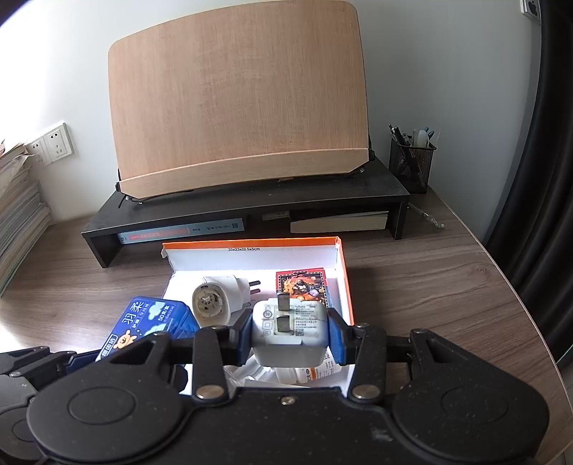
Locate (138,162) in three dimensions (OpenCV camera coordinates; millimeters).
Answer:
(-231, -136, 350)

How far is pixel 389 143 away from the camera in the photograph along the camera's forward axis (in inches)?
19.38

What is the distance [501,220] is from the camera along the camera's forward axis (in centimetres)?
57.0

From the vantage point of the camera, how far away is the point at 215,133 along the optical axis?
0.34m

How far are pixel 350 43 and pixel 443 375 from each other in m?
0.40

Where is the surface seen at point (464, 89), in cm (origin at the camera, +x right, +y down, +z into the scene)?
(38.1, -34.9, 40.2)

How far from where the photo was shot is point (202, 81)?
1.003 feet

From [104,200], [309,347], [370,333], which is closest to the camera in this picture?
[370,333]

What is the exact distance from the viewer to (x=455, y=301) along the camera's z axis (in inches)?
10.94

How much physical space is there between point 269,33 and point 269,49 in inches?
1.08

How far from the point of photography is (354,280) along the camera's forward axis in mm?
322

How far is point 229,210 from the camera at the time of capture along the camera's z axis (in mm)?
328

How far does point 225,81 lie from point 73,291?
40.8 centimetres

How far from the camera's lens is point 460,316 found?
0.853ft

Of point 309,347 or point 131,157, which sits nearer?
point 309,347

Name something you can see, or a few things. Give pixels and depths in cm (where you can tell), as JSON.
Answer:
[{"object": "mesh pen holder", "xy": [412, 161]}, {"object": "wooden book stand", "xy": [236, 97], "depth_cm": 31.9}, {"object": "white wall charger", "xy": [290, 333], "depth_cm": 11.3}, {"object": "box", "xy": [251, 258], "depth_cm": 32.9}, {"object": "black monitor riser", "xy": [251, 204], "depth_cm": 33.2}, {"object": "round white plug adapter", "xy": [215, 299], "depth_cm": 25.6}]

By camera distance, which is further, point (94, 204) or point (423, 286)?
point (94, 204)

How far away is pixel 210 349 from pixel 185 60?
38.7cm
